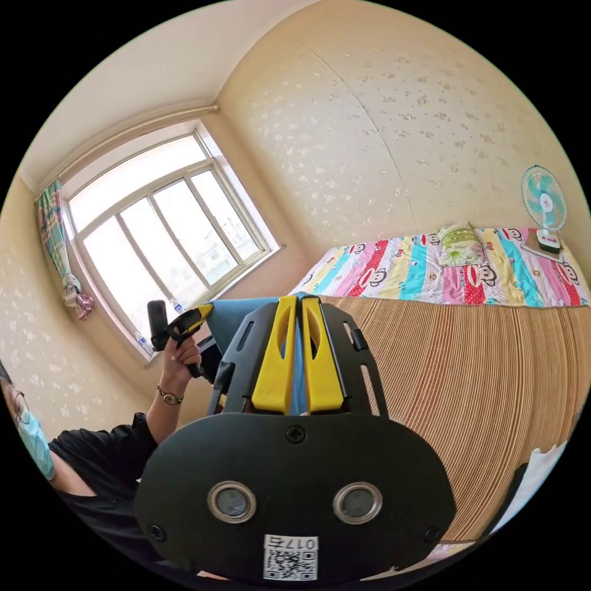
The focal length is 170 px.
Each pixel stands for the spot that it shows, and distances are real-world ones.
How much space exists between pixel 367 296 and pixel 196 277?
1594 mm

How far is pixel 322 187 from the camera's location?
1431 millimetres

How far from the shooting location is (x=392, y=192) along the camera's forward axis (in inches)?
42.33

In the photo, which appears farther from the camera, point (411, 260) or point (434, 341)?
point (411, 260)

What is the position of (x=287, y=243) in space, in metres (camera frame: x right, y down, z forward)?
(-0.099, -0.690, 1.988)

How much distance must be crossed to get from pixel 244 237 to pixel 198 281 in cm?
76.2

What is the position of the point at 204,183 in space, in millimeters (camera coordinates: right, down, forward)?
(-1073, -1369, 1568)

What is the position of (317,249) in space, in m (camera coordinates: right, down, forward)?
(0.257, -0.632, 2.017)

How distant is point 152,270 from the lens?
130.9cm

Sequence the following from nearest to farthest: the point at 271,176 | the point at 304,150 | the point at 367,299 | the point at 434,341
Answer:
the point at 434,341 → the point at 367,299 → the point at 304,150 → the point at 271,176

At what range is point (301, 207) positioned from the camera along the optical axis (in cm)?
174.5

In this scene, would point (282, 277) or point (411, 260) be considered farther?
point (282, 277)

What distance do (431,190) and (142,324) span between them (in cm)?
265.2

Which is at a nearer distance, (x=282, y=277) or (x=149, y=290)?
(x=149, y=290)

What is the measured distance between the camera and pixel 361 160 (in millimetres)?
1045

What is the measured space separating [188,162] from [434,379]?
8.854 ft

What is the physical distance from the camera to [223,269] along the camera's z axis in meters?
1.787

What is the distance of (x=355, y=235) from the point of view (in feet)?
5.157

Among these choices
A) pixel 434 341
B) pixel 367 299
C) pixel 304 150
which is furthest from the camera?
pixel 304 150

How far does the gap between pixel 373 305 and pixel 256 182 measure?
6.083ft

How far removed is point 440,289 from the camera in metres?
0.686

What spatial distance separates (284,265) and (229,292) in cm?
71.2

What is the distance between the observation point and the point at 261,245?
6.695 feet
